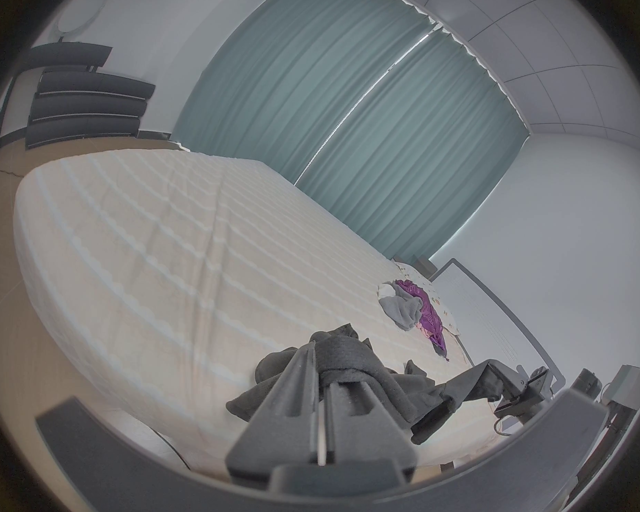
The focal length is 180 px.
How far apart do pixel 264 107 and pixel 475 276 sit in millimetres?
2448

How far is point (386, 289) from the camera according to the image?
0.746m

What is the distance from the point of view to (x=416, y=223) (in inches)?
68.48

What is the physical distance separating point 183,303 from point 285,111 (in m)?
1.811

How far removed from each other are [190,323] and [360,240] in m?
1.282

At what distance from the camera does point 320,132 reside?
1423 millimetres

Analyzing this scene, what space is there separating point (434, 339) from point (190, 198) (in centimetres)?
111.5

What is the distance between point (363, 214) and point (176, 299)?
1727 mm

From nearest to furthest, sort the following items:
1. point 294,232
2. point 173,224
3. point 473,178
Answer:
point 173,224 < point 294,232 < point 473,178

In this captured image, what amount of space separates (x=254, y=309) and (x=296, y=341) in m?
0.095

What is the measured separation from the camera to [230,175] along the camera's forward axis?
0.682 meters

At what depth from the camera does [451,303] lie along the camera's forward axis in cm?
129.0

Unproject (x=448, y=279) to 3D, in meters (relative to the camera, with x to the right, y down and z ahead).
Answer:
(1.225, 0.227, 1.459)

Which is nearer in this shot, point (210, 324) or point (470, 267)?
point (210, 324)

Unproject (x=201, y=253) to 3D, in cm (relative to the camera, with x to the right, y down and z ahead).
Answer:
(-22.5, -0.5, 30.2)

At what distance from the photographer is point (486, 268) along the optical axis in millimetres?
1168

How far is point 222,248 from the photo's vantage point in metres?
0.350

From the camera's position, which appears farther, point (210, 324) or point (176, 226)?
point (176, 226)

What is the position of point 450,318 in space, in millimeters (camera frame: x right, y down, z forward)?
(951, 455, 1081)

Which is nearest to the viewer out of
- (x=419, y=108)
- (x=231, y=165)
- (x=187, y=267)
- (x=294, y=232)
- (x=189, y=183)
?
(x=187, y=267)

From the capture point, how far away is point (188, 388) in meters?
0.144

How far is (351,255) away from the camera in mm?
913

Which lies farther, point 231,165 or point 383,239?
point 383,239
